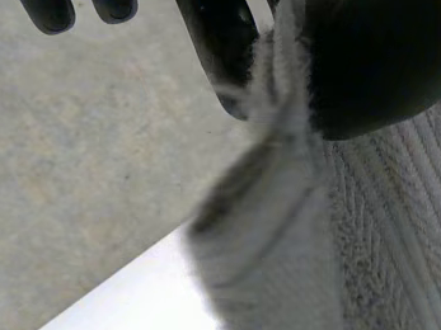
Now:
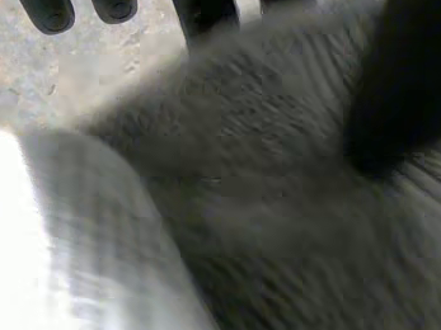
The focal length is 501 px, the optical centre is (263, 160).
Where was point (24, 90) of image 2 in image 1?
[59, 162]
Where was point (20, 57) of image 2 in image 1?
[59, 139]
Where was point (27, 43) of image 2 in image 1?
[64, 129]
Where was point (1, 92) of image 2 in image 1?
[42, 162]
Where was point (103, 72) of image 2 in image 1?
[117, 152]
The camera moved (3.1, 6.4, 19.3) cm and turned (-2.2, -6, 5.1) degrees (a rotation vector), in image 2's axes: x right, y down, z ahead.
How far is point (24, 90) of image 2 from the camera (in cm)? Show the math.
Match in image 1: (59, 162)
Lens distortion: small
Without the rotation = (59, 162) rotated by (2.2, 6, -5.1) degrees = (118, 158)
Disparity in x = 118 - 24 = 94 px
Pixels from centre = 118 - 263 = -145 px
Depth = (focal length * move right - pixels from centre * move ahead) / disparity = (501 * 3.1 - (-145) * 19.3) / 94 = (1553.1 - (-2798.5)) / 94 = 4351.6 / 94 = 46.3 cm
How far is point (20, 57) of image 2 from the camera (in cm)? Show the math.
Match in image 1: (59, 139)
Lens distortion: small
Without the rotation = (59, 139) rotated by (2.2, 6, -5.1) degrees = (116, 136)
Disparity in x = 116 - 20 = 96 px
Pixels from centre = 116 - 263 = -147 px
Depth = (focal length * move right - pixels from centre * move ahead) / disparity = (501 * 3.1 - (-147) * 19.3) / 96 = (1553.1 - (-2837.1)) / 96 = 4390.2 / 96 = 45.7 cm
